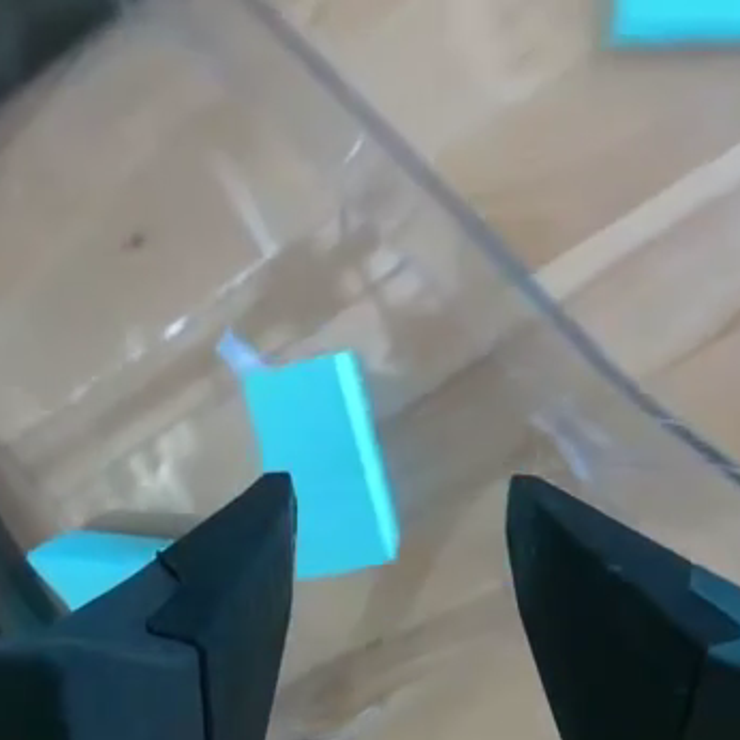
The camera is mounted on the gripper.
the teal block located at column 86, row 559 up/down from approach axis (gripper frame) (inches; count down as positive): 2.5
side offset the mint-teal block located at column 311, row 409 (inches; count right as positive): -0.7
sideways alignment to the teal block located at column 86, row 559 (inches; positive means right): -3.4
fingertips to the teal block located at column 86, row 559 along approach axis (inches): 3.3
